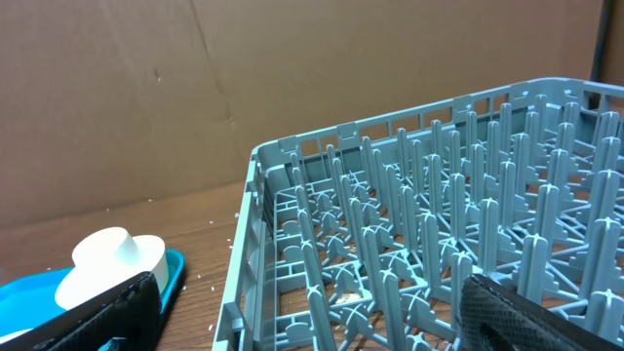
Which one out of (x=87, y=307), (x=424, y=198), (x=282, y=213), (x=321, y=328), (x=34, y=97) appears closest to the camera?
(x=87, y=307)

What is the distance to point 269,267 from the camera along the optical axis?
328 millimetres

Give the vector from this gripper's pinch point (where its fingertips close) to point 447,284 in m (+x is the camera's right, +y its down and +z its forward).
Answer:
(0.127, 0.067, 0.196)

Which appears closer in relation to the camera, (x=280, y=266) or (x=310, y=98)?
(x=280, y=266)

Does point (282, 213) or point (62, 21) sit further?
point (62, 21)

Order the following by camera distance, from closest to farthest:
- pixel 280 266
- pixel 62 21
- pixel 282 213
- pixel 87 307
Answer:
pixel 87 307, pixel 280 266, pixel 282 213, pixel 62 21

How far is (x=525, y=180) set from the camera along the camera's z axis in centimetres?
39.5

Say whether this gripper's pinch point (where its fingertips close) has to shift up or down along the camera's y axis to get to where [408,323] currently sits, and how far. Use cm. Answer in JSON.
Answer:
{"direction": "down", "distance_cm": 9.3}

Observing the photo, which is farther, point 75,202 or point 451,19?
point 75,202

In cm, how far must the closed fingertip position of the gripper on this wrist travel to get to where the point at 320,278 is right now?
22.3

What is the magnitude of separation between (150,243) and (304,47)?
15.28 inches

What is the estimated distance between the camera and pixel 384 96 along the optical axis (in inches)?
22.83

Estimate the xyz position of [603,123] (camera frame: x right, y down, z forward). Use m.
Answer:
(0.384, -0.067, 0.410)

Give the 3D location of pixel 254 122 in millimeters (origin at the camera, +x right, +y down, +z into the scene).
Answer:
(-102, -98, 598)

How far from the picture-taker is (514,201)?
0.333 metres

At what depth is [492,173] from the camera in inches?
16.94

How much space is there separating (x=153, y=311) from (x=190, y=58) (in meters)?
0.537

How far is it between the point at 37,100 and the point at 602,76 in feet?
3.387

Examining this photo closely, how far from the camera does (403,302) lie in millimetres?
272

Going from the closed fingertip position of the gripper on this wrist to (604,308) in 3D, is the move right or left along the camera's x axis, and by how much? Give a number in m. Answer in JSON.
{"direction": "right", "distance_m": 0.188}

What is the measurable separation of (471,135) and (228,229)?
400mm

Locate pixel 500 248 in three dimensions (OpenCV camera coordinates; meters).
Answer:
(0.189, 0.073, 0.311)

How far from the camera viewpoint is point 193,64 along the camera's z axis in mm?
549

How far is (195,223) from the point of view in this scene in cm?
53.0

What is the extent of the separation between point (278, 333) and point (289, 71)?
16.85 inches

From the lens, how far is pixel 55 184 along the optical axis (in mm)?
651

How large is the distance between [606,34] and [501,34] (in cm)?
18.3
